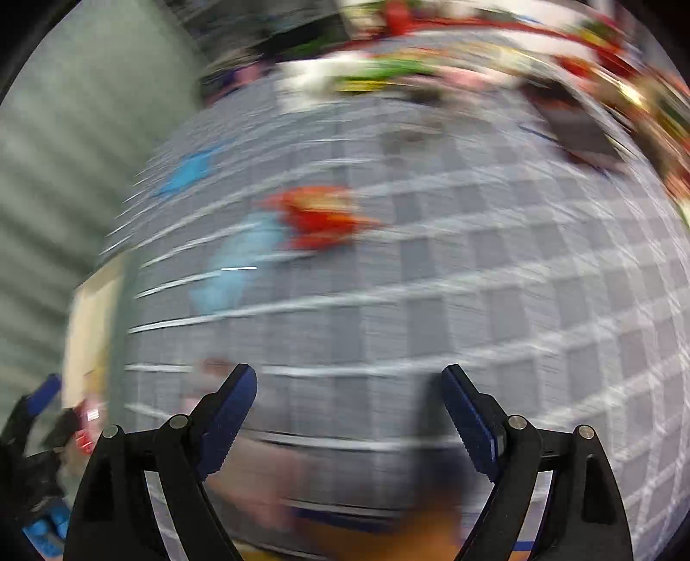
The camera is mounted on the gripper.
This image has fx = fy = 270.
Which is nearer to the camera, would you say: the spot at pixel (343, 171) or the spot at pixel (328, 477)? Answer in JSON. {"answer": "spot at pixel (328, 477)"}
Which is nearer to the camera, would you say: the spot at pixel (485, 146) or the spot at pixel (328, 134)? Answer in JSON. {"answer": "spot at pixel (485, 146)"}
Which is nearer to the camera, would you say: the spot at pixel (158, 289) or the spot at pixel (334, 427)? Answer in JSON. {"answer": "spot at pixel (334, 427)"}
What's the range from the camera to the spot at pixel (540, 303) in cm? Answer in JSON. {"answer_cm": 10.7}
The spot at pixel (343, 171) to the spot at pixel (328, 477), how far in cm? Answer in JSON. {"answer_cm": 19.0}
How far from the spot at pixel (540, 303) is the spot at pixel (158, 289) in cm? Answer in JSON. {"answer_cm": 28.5}
